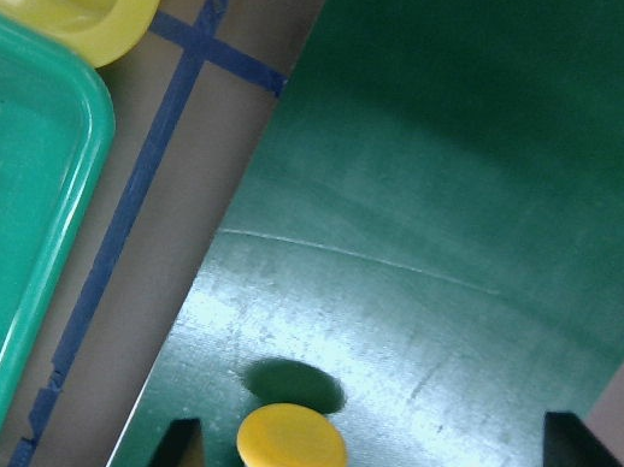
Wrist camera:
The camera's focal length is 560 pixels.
For this image, determine the depth of the spot at pixel column 504, row 149.
(A) 7 inches (B) 4 inches
(A)

For this image, determine the depth of the spot at pixel column 163, row 102.
(A) 38 inches (B) 19 inches (C) 10 inches (D) 75 inches
(C)

For this image, determine the depth of the spot at pixel column 89, row 61.
(A) 15 inches (B) 5 inches (C) 9 inches
(C)

For this image, determine the depth of the spot at pixel column 324, row 53.
(A) 2 inches (B) 7 inches (C) 3 inches (D) 5 inches
(B)

For this image, determine the depth of the spot at pixel column 396, row 335.
(A) 8 inches (B) 3 inches (C) 14 inches (D) 4 inches
(A)

For this image, determine the depth of the spot at pixel column 146, row 438.
(A) 8 inches (B) 32 inches (C) 16 inches
(A)

how far between the spot at pixel column 324, row 53 and the spot at pixel column 163, row 102
(A) 4 inches (B) 2 inches (C) 3 inches
(A)

